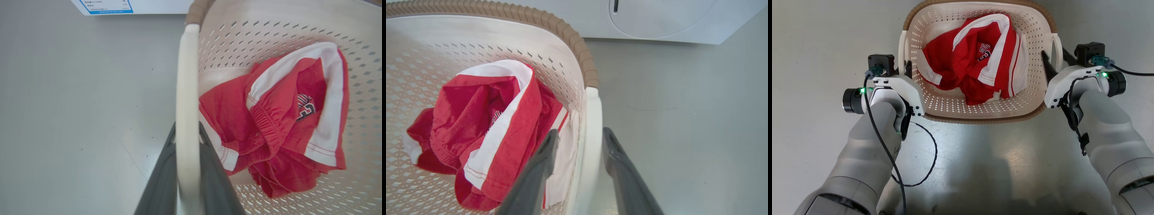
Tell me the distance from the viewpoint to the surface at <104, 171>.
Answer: Around 8.9 inches
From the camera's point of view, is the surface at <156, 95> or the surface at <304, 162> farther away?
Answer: The surface at <156, 95>
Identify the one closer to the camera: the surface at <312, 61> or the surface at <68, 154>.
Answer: The surface at <312, 61>
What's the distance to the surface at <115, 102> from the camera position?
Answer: Around 9.3 inches
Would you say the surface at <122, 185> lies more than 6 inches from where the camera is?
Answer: Yes
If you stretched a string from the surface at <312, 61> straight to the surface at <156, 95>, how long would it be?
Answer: Around 8.7 inches
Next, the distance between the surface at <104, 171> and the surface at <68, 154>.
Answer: Around 2.3 inches
